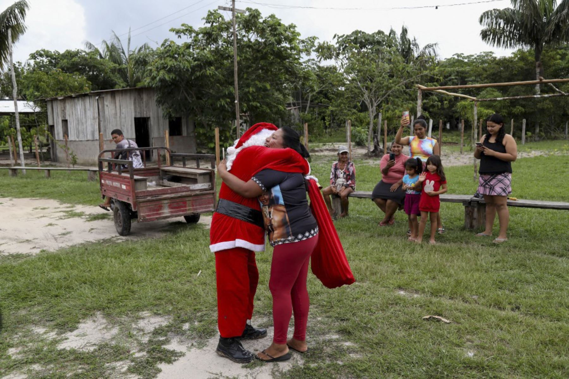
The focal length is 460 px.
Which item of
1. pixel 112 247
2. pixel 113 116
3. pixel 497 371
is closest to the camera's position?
pixel 497 371

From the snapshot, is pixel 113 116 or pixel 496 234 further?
pixel 113 116

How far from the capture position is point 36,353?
3.59 m

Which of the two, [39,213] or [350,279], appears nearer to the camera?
[350,279]

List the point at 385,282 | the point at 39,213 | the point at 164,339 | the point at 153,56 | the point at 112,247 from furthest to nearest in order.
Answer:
the point at 153,56 → the point at 39,213 → the point at 112,247 → the point at 385,282 → the point at 164,339

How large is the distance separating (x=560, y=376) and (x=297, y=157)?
2261 mm

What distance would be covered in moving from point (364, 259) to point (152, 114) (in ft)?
60.8

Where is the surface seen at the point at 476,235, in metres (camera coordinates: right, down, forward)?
(2.87, 0.69, 6.84)

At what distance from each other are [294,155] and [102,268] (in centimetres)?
356

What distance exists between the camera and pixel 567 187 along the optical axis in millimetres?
10750

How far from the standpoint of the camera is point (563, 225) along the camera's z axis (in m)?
7.29

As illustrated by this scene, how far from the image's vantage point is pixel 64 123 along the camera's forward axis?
23844 millimetres

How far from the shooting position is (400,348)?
11.4ft

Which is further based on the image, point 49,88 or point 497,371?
point 49,88

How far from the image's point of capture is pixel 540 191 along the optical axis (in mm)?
10312

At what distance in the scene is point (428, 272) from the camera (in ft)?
17.1

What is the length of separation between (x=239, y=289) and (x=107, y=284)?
240 cm

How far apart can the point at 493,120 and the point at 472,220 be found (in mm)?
1747

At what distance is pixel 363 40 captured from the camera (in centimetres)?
2905

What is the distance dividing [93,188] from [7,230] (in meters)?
4.81

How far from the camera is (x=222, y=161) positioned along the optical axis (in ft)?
11.4

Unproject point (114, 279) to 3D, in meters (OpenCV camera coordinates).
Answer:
(-1.93, 1.02, 5.21)

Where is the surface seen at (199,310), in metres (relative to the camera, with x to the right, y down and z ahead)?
(-0.82, 1.16, 4.39)
